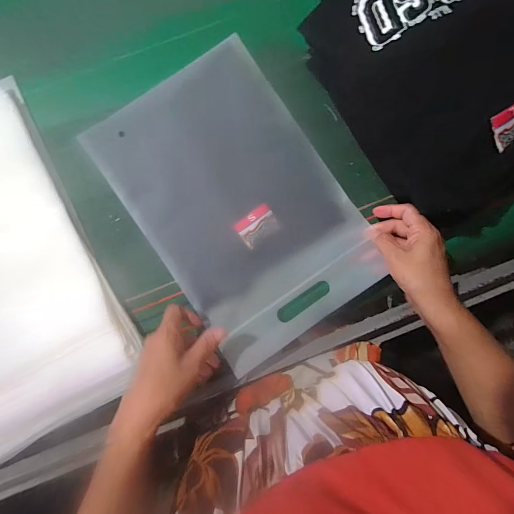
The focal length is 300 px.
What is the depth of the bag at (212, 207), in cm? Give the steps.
Edges: (158, 84), (317, 323)
Physical span ≈ 36.5 cm
Span in the image = √((317 − 158)² + (323 − 84)²) = 287 px
Depth = focal length × physical span / span in the image = 300 × 36.5 / 287 = 38.2 cm
